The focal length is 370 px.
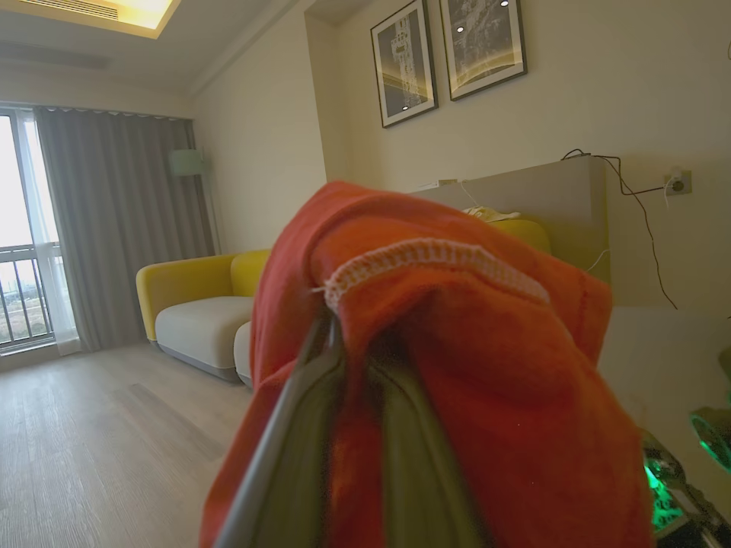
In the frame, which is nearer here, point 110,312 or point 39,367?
point 39,367

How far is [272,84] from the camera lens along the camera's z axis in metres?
2.58

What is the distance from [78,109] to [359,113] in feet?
7.73

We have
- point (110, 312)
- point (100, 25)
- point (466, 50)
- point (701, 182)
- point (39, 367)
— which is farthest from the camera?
point (110, 312)

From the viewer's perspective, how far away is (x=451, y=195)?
5.744 feet

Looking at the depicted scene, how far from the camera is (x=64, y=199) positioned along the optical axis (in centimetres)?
294.7

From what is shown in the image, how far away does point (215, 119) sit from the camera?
3223 millimetres

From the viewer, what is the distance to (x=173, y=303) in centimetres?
272.3

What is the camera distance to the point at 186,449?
1319 millimetres

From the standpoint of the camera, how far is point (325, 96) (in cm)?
236.6

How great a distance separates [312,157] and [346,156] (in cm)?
22.9

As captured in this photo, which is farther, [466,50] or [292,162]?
[292,162]

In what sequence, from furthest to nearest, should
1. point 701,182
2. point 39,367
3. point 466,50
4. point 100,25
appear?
point 39,367 → point 100,25 → point 466,50 → point 701,182

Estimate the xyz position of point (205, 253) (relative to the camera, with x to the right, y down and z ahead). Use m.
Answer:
(-1.618, -0.204, 3.778)

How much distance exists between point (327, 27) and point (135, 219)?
2341 millimetres

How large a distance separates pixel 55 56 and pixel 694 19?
3639mm

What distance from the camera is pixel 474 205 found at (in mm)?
1690

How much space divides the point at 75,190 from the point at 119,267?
0.71 m

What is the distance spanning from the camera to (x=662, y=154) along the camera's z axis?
1.38m

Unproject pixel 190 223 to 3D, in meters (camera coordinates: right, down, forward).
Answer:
(-1.719, -0.497, 3.651)

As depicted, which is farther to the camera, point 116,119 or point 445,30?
point 116,119

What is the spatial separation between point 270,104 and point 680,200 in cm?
244.7

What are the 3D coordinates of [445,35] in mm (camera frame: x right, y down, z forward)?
(414, -1249, 1901)
